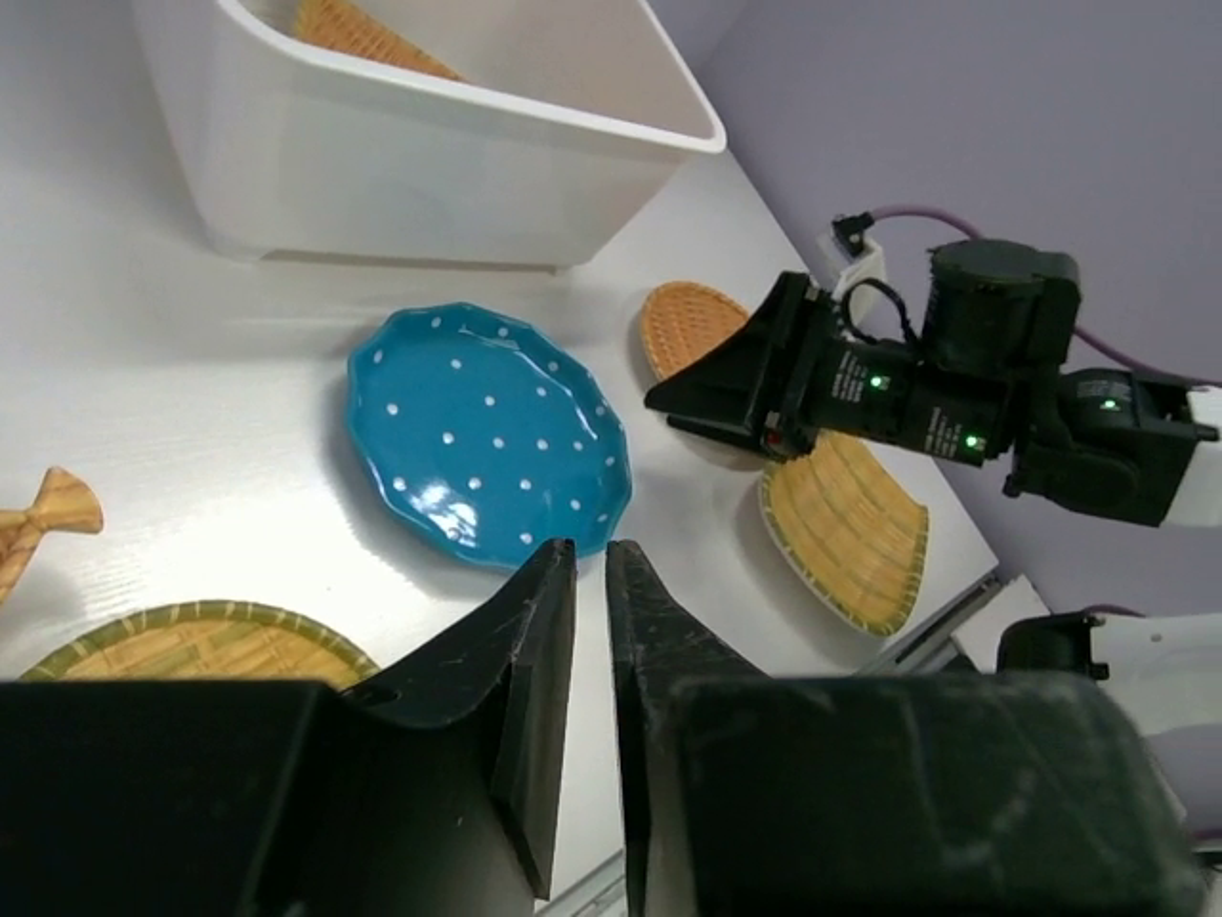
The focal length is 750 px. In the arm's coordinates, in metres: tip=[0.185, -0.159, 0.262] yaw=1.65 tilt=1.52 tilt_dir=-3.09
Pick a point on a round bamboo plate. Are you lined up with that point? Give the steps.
Round bamboo plate: at (193, 640)
Going straight down, the gripper lands at: (292, 799)
Gap right in the image ≈ -0.059 m
Gap up in the image ≈ 0.055 m
Image right, in the arm's axes = (cos(yaw), sin(yaw)) = (cos(1.65), sin(1.65)) = (-0.079, 0.997)
Image up, in the arm's axes = (-sin(yaw), cos(yaw)) = (-0.997, -0.079)
Move = gap right · image right + gap up · image up = -0.059 · (-0.079, 0.997) + 0.055 · (-0.997, -0.079) = (-0.050, -0.063) m
Goal = tip + move = (0.185, -0.159) + (-0.050, -0.063) = (0.135, -0.222) m
Length of the move = √((-0.050)² + (-0.063)²) = 0.080 m
Lined up (within 0.02 m)? 0.080 ≥ 0.02, so no
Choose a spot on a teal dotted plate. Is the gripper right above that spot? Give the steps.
Teal dotted plate: at (487, 430)
Going straight down, the gripper lands at: (292, 799)
Gap right in the image ≈ 0.066 m
Gap up in the image ≈ 0.230 m
Image right, in the arm's axes = (cos(yaw), sin(yaw)) = (cos(1.65), sin(1.65)) = (-0.079, 0.997)
Image up, in the arm's axes = (-sin(yaw), cos(yaw)) = (-0.997, -0.079)
Move = gap right · image right + gap up · image up = 0.066 · (-0.079, 0.997) + 0.230 · (-0.997, -0.079) = (-0.235, 0.048) m
Goal = tip + move = (0.185, -0.159) + (-0.235, 0.048) = (-0.050, -0.111) m
Length of the move = √((-0.235)² + 0.048²) = 0.240 m
Lined up (within 0.02 m)? 0.240 ≥ 0.02, so no
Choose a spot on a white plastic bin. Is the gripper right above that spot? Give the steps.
White plastic bin: at (442, 172)
Going straight down, the gripper lands at: (292, 799)
Gap right in the image ≈ -0.017 m, after correcting for the viewing angle (in raw pixels, the point is right of the landing spot)
Gap up in the image ≈ 0.319 m
Image right, in the arm's axes = (cos(yaw), sin(yaw)) = (cos(1.65), sin(1.65)) = (-0.079, 0.997)
Image up, in the arm's axes = (-sin(yaw), cos(yaw)) = (-0.997, -0.079)
Move = gap right · image right + gap up · image up = -0.017 · (-0.079, 0.997) + 0.319 · (-0.997, -0.079) = (-0.317, -0.042) m
Goal = tip + move = (0.185, -0.159) + (-0.317, -0.042) = (-0.132, -0.201) m
Length of the move = √((-0.317)² + (-0.042)²) = 0.320 m
Lined up (within 0.02 m)? 0.320 ≥ 0.02, so no
